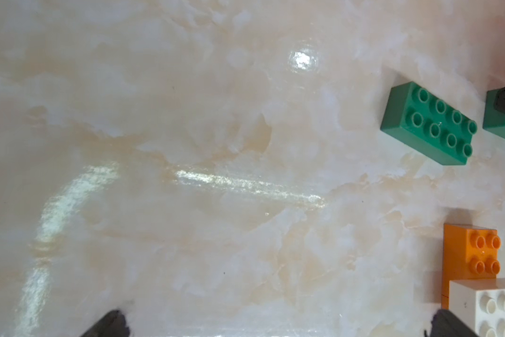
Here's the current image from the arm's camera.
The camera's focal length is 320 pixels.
Input: How far am I from the orange brick at [471, 243], measured at the fingertips?
Output: 18.4 centimeters
Input: Does the end effector have to travel left to line up with the green brick at [421, 119]? Answer yes or no.
Output: no
Input: left or right to line up w/ the white lego brick at [500, 307]?
Output: right
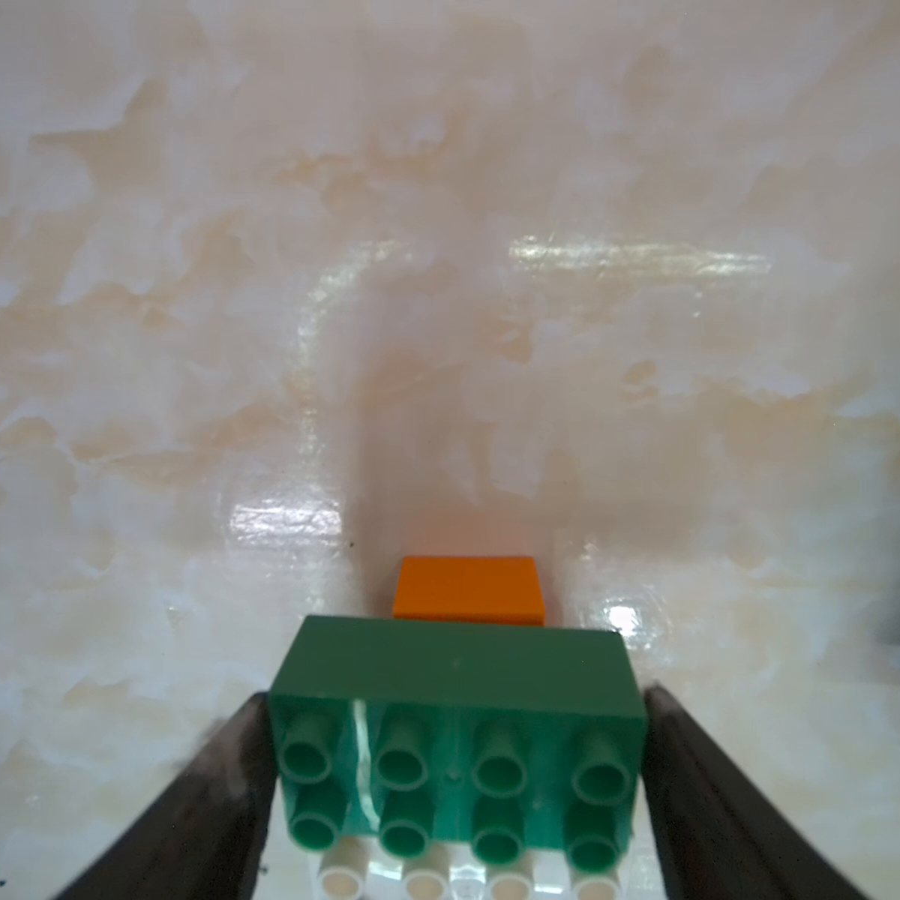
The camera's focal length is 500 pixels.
Input: How far am I from the green brick at [491, 745], measured at the fingertips?
Output: 1.7 centimeters
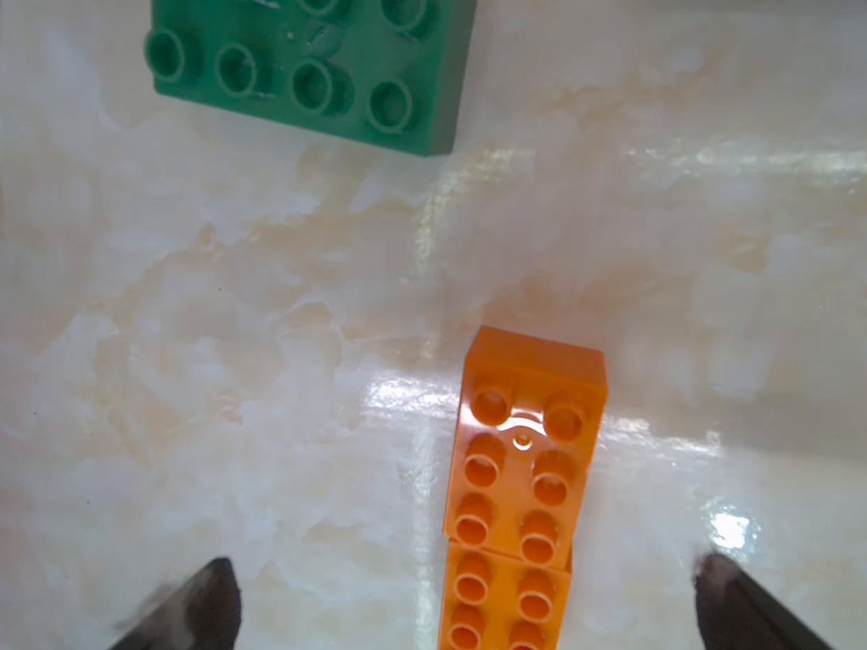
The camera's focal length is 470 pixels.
Input: How far am I from the small orange studded plastic brick at [531, 396], measured at the fingertips?
Output: 3.9 centimeters
